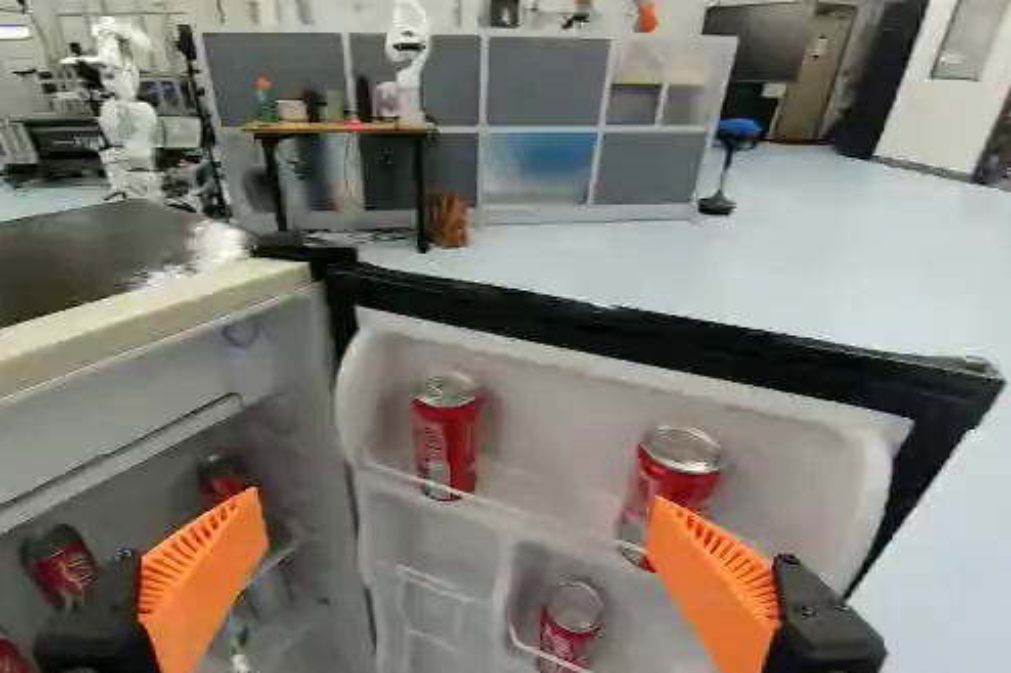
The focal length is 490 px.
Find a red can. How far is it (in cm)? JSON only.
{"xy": [449, 397], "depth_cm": 38.6}
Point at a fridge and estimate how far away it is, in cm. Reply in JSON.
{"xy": [76, 412], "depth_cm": 39.6}
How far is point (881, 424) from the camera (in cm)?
27.1
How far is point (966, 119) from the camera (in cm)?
535.5
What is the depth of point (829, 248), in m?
3.293
